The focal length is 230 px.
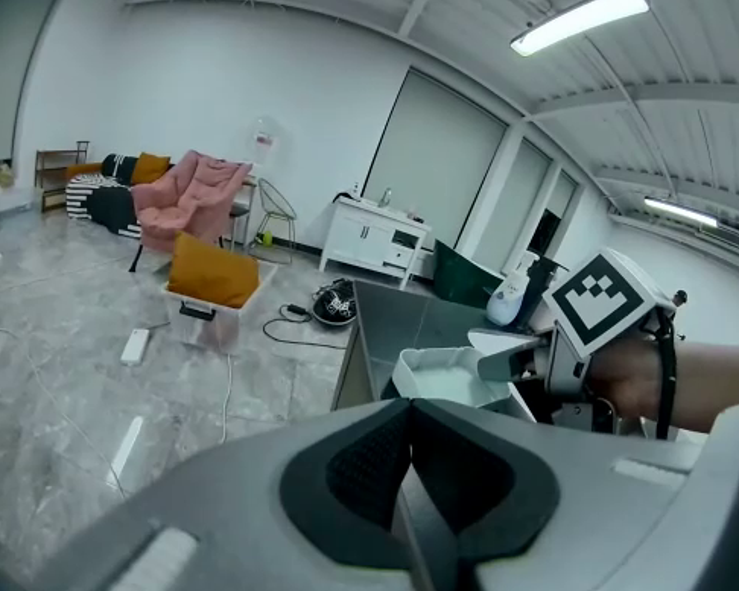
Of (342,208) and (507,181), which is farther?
(507,181)

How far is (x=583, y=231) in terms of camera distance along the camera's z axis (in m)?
3.083

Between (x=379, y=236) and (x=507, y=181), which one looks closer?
(x=379, y=236)

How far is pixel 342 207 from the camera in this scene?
2150 mm

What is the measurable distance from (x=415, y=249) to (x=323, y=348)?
1545mm

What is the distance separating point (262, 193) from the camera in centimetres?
229.7

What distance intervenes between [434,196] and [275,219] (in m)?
1.994

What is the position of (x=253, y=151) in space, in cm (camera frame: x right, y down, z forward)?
(-123.0, -144.7, 204.3)

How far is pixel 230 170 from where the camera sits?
5.251ft

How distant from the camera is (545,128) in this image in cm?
211.3

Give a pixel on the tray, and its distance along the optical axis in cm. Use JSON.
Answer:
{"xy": [440, 371], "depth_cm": 24.6}

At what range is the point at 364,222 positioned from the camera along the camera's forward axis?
88.44 inches

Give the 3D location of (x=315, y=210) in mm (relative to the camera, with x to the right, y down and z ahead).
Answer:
(-640, -977, 2574)

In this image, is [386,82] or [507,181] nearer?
[386,82]

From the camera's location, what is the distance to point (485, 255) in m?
3.265

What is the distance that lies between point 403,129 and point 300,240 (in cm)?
182.9

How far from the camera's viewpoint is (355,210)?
2.181m

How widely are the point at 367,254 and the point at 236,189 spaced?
4.429 ft
